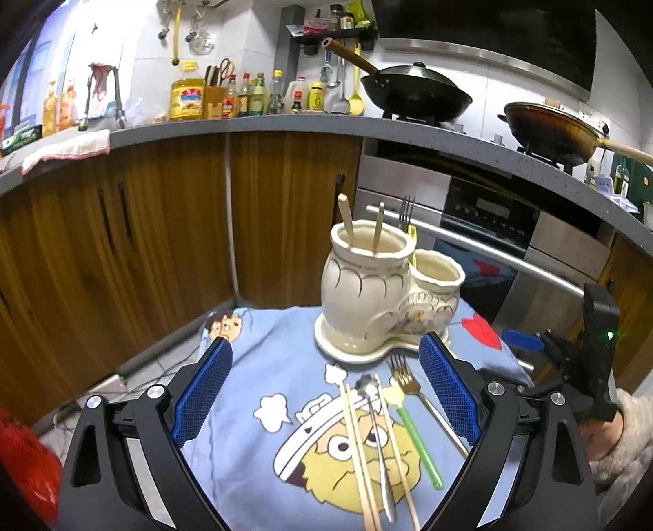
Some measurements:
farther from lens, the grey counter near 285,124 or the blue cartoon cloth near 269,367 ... The grey counter.
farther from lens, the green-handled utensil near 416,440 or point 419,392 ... Point 419,392.
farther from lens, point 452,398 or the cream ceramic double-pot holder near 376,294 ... The cream ceramic double-pot holder near 376,294.
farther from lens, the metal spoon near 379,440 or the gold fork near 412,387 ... The gold fork.
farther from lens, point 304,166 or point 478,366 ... Point 304,166.
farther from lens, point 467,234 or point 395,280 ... Point 467,234.
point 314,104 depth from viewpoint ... 0.99 m.
